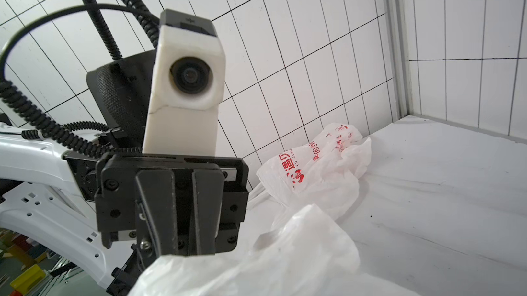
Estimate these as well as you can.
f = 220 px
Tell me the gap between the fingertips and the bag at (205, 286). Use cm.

about 3.2 cm

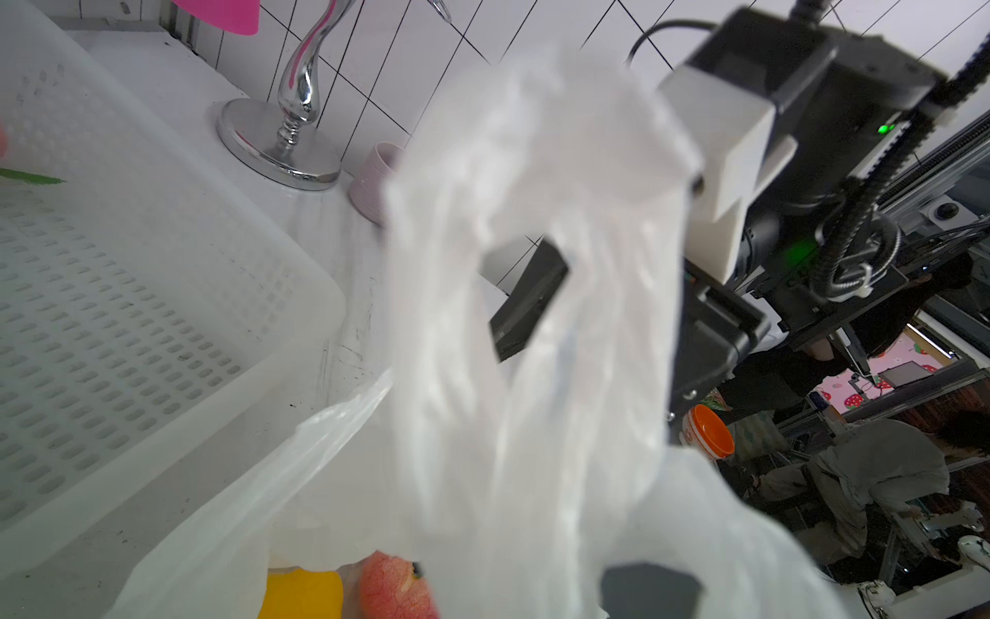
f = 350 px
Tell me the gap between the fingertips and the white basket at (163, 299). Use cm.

about 36.1 cm

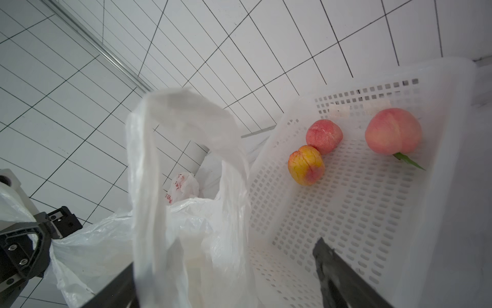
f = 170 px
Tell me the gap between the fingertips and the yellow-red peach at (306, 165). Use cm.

about 26.9 cm

